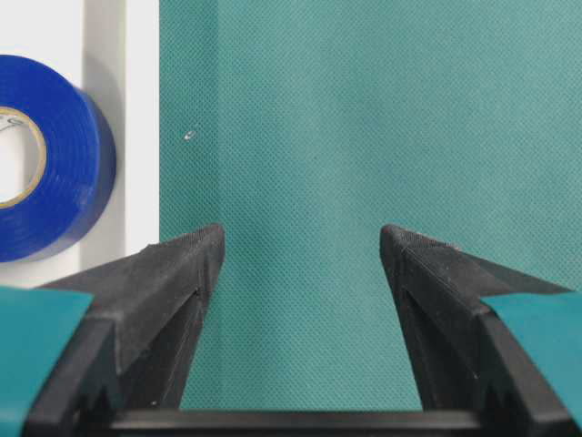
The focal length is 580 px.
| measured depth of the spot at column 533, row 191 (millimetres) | 215 |
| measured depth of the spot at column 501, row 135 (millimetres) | 218 |
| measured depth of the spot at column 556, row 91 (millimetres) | 218 |
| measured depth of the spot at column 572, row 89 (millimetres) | 218 |
